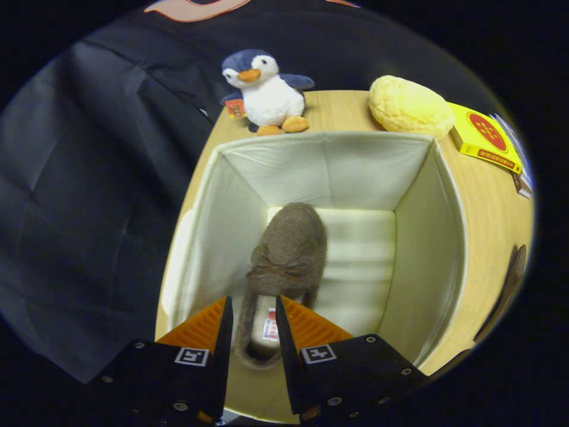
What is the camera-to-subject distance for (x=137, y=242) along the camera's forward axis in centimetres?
57.4

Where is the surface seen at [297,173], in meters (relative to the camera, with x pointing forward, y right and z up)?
(0.194, 0.014, 0.047)

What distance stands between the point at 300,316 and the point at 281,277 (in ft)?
0.28

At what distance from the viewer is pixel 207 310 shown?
113mm

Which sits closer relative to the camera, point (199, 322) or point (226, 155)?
point (199, 322)

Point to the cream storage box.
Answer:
(437, 249)

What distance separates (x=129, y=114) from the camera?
0.47 meters

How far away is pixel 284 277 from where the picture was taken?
19.2 cm

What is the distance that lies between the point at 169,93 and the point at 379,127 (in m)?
0.74

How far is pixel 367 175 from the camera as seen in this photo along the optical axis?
0.18m

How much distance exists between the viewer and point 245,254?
217 millimetres

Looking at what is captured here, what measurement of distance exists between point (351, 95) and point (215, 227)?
1.571ft

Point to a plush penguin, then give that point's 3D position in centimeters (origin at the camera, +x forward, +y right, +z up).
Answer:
(265, 92), at (29.4, -2.4, 25.8)

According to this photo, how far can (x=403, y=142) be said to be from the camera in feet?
0.40

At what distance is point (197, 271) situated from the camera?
0.14 metres

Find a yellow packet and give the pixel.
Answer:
(487, 136)

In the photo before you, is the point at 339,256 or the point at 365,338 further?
the point at 339,256

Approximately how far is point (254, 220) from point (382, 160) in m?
0.17

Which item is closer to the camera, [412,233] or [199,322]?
[199,322]

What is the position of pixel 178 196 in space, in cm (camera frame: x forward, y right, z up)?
(79.5, -48.0, 9.7)

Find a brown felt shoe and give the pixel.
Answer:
[291,243]

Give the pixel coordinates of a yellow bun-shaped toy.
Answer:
(410, 107)

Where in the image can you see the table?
(490, 202)
